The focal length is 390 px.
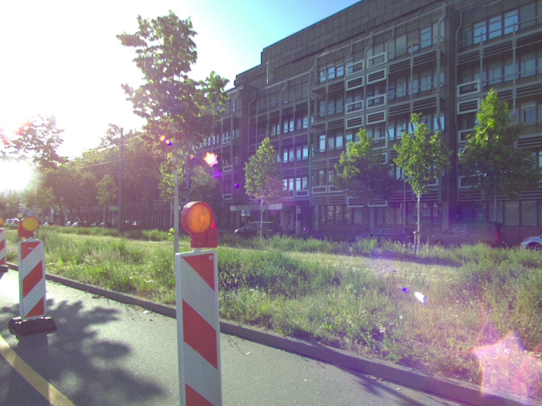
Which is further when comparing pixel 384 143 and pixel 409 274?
pixel 384 143

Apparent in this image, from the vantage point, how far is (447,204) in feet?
110

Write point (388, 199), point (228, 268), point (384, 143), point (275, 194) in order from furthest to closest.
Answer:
point (384, 143) → point (388, 199) → point (275, 194) → point (228, 268)

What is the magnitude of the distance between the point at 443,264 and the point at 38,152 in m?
15.1

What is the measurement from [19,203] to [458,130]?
214 feet

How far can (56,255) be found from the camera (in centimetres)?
1321

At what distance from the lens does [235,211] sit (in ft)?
166

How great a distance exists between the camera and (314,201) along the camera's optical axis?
45.0 m

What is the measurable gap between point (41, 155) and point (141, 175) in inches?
2149

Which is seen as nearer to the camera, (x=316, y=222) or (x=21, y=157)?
(x=21, y=157)

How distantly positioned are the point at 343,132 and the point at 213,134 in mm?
35318

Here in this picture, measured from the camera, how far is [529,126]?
31.1 meters

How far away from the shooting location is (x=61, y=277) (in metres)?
9.27

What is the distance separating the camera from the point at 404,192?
35.3 meters

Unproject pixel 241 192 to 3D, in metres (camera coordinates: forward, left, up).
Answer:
(55.52, 4.24, 1.51)

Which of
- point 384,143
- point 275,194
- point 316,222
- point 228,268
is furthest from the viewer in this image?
point 316,222

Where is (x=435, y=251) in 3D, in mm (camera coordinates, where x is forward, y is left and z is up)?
(15847, -6884, -1959)

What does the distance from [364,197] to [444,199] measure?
7811 millimetres

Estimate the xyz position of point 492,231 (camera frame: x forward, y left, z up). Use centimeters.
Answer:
(2196, -1281, -160)

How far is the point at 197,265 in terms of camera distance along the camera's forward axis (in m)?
9.00

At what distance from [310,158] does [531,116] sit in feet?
71.7

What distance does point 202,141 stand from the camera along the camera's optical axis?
28.3 feet

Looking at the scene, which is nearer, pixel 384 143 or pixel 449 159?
pixel 449 159
